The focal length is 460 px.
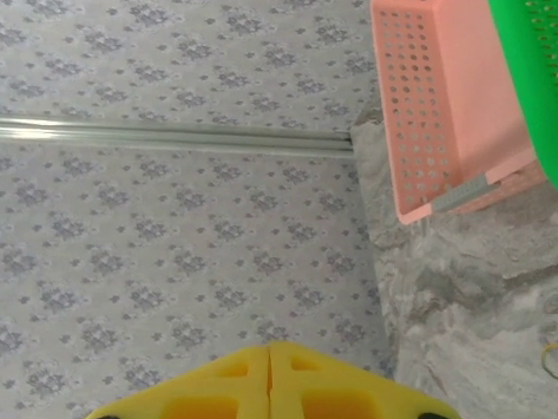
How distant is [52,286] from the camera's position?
69.0 centimetres

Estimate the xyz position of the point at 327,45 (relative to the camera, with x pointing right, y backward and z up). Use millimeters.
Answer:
(72, -681, 245)

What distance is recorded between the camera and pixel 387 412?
66 millimetres

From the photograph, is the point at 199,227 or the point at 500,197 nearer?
the point at 500,197

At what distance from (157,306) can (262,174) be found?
301 millimetres

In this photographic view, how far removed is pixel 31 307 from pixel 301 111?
0.540 metres

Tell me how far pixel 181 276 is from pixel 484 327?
0.448 m

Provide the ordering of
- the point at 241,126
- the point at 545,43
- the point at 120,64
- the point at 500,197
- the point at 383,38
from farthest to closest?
the point at 241,126
the point at 120,64
the point at 383,38
the point at 500,197
the point at 545,43

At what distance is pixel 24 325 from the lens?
2.163 feet

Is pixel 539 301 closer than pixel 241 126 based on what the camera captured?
Yes

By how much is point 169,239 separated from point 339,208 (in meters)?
0.311

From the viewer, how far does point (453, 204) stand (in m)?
0.403

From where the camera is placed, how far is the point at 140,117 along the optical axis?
802 mm

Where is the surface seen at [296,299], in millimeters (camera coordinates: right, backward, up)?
(28, -763, -146)

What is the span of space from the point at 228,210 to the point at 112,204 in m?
0.195

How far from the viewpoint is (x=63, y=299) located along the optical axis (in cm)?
68.5

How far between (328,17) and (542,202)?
14.97 inches

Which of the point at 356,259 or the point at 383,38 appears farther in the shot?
the point at 356,259

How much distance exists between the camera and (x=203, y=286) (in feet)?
2.424

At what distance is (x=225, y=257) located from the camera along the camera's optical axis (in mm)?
767

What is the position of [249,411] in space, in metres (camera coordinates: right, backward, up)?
(-0.004, -0.067, -0.029)

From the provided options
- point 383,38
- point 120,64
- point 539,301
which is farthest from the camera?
point 120,64

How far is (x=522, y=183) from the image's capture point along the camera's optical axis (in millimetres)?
393
